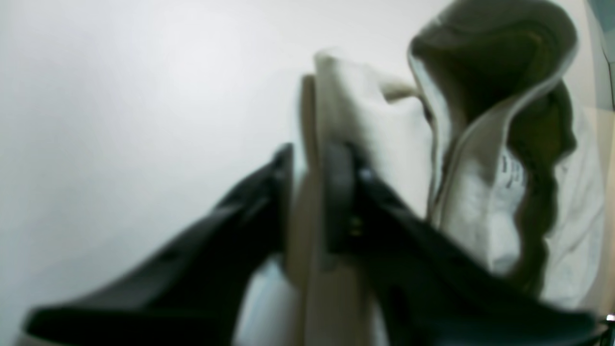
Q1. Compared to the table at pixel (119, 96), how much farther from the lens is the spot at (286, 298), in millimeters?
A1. 25 mm.

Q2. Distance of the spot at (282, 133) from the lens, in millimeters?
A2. 116 mm.

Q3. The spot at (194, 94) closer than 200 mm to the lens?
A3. Yes.

